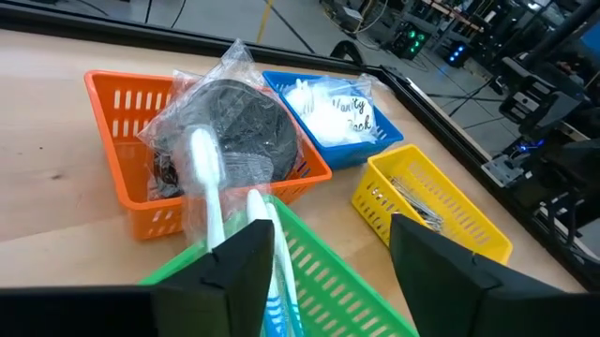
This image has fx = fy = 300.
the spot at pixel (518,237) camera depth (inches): 19
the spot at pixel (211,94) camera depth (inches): 8
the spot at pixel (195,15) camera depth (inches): 97
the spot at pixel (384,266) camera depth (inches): 11
